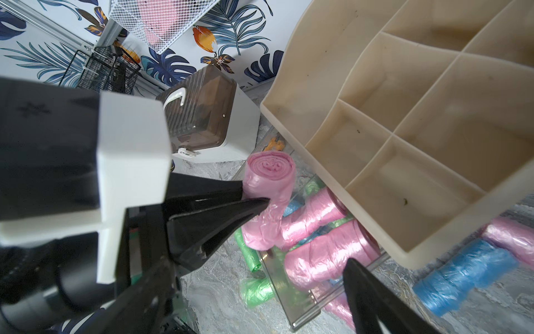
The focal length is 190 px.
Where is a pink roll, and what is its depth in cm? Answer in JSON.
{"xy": [269, 168], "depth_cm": 17.6}
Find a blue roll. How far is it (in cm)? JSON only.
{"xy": [481, 262], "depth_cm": 23.3}
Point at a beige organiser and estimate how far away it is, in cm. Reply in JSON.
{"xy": [399, 100], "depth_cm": 16.2}
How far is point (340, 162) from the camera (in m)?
0.180
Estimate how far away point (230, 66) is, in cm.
65.6
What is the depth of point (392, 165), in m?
0.151
